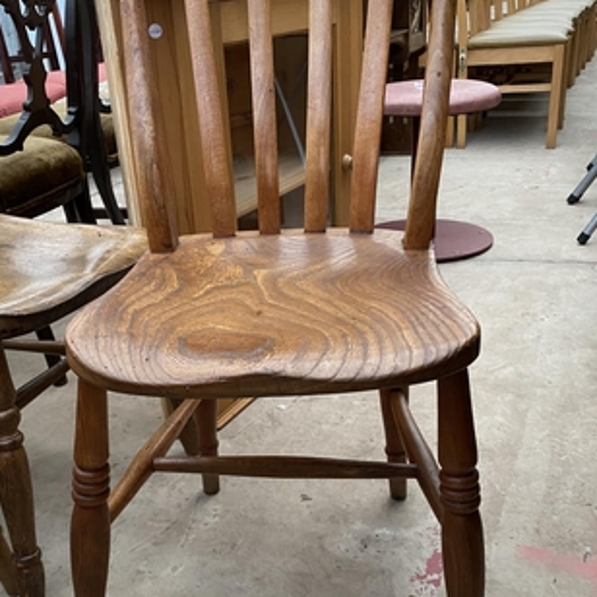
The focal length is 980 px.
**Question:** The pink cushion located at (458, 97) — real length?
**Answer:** 11.1 in.

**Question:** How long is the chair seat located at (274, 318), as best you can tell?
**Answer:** 15.8 in.

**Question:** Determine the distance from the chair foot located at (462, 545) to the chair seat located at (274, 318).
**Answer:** 11.9 in.

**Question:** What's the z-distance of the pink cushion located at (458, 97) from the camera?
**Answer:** 95.9 in.

